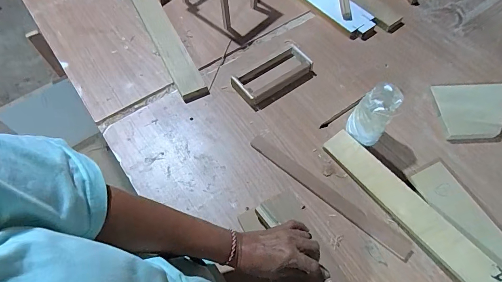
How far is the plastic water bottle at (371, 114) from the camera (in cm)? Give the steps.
Opposite edges: (391, 83), (356, 140)
Real span: about 11.7 cm
Apparent span = sqrt((391 - 356)^2 + (140 - 83)^2) = 67 px
Focal length: about 320 px
Distance = focal length * real span / apparent span = 320 * 11.7 / 67 = 55.9 cm
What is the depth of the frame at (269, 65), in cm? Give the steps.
Opposite edges: (241, 96), (303, 52)
Real span: about 15.4 cm
Apparent span = sqrt((303 - 241)^2 + (96 - 52)^2) = 76 px
Distance = focal length * real span / apparent span = 320 * 15.4 / 76 = 64.8 cm
